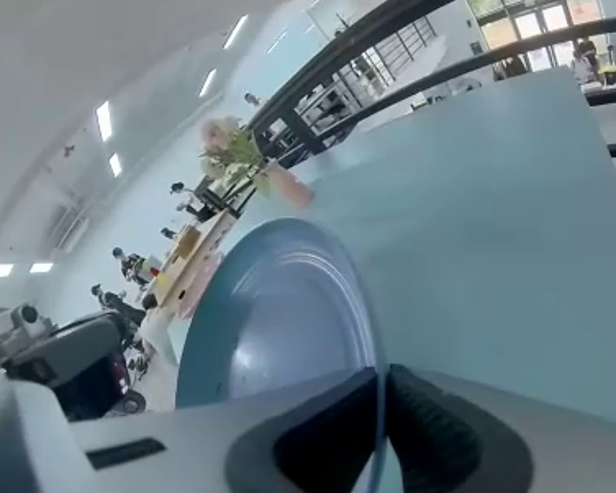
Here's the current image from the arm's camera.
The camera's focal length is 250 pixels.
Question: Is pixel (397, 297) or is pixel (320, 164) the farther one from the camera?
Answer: Farther: pixel (320, 164)

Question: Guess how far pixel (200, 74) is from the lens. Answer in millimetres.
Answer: I'd estimate 5121 millimetres.

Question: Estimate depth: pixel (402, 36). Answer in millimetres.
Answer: Looks like 4138 millimetres.

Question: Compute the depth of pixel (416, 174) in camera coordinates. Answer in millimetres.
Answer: Looks like 359 millimetres.

